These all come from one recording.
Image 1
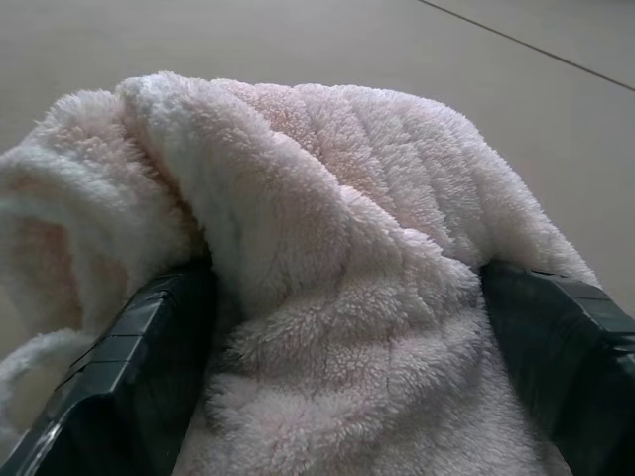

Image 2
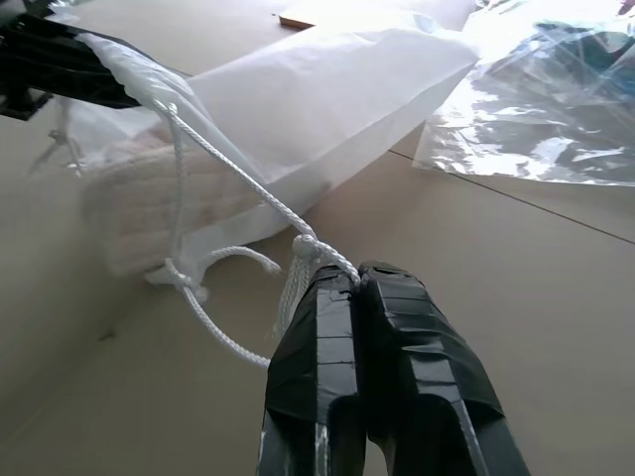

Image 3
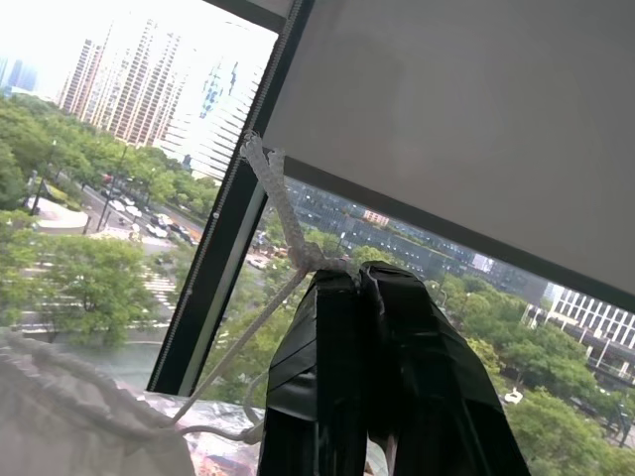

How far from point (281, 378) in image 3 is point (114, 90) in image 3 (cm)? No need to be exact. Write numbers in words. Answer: one hundred nine centimetres
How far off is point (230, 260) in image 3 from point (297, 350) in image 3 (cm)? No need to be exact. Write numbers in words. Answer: sixty-four centimetres
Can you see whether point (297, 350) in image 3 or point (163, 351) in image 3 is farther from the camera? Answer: point (163, 351) in image 3
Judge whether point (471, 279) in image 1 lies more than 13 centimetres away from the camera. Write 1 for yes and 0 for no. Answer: 0
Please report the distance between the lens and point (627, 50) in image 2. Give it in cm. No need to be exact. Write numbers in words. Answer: twenty-four centimetres
